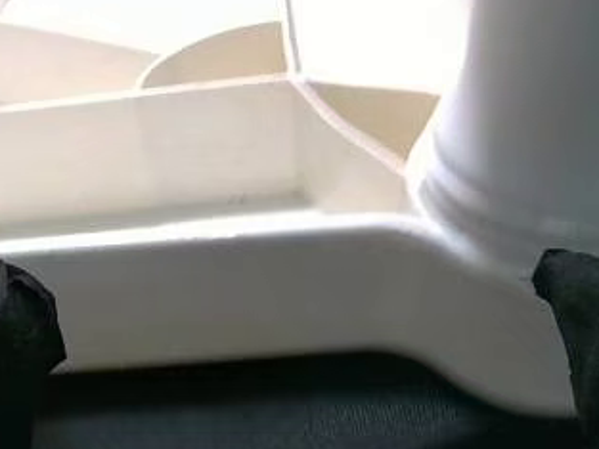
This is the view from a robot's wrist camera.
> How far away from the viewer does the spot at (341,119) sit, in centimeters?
16
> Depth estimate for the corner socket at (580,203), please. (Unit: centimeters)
11
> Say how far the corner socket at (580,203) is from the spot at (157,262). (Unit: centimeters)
6
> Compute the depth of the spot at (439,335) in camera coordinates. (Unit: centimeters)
13
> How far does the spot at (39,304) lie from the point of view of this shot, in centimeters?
10
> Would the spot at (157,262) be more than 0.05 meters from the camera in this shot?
yes
